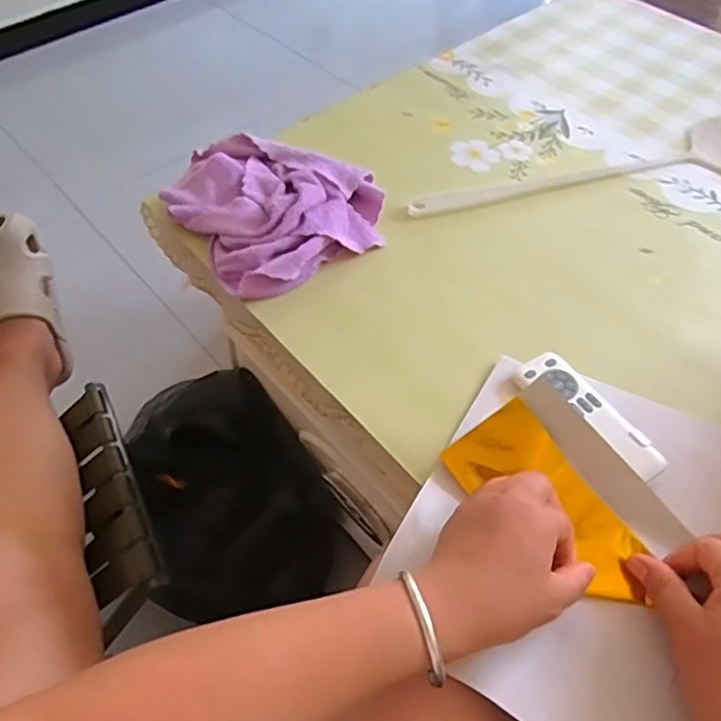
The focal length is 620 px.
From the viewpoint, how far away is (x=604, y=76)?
31.23 inches

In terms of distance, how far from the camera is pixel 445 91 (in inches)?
31.04

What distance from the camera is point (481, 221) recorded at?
0.643m

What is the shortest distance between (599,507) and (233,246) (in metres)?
0.390

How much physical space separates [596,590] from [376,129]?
54.7 cm

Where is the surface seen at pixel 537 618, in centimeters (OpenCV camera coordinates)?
(10.2, 14.8, 35.8)

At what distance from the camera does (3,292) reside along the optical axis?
858 millimetres

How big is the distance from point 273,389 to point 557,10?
68.0cm

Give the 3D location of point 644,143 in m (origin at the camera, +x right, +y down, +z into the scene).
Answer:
(0.323, -0.248, 0.710)

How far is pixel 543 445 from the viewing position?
46.1cm

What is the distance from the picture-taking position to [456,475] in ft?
1.506

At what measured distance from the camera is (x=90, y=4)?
2157 millimetres

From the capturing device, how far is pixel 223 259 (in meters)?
0.591

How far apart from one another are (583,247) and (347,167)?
0.837 feet

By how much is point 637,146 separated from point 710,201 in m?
0.111

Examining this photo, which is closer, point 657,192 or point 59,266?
point 657,192

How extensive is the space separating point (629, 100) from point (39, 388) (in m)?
0.816

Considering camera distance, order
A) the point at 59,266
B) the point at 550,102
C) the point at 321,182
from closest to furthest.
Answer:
the point at 321,182, the point at 550,102, the point at 59,266

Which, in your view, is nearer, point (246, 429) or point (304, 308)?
point (304, 308)

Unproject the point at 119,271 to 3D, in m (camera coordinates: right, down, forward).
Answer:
(-0.571, -0.212, 1.477)

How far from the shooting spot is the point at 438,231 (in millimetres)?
635

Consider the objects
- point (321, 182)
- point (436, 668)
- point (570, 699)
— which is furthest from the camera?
point (321, 182)

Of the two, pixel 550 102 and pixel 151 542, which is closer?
pixel 151 542
